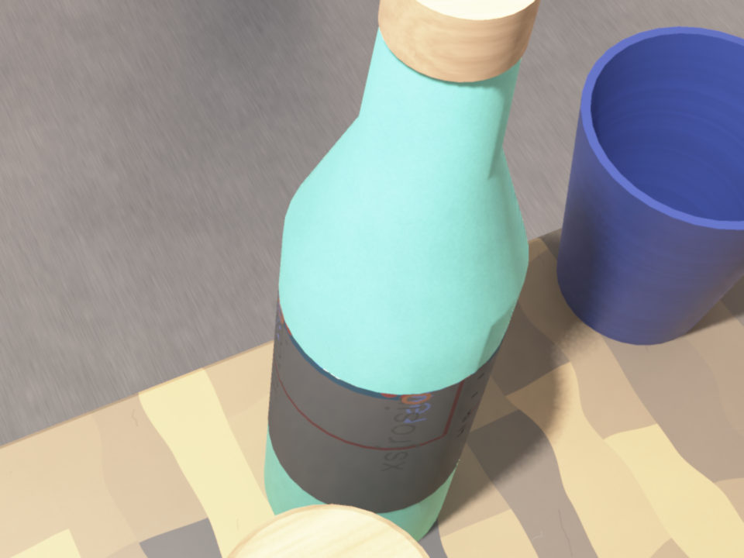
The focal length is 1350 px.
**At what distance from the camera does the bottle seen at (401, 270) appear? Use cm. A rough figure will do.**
approximately 30 cm

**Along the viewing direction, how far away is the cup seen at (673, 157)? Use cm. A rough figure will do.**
approximately 48 cm

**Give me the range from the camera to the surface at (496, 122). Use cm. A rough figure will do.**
approximately 27 cm

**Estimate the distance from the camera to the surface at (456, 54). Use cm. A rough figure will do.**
approximately 25 cm

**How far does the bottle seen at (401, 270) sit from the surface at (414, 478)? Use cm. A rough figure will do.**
approximately 10 cm

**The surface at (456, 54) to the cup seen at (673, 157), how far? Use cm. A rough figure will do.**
approximately 25 cm

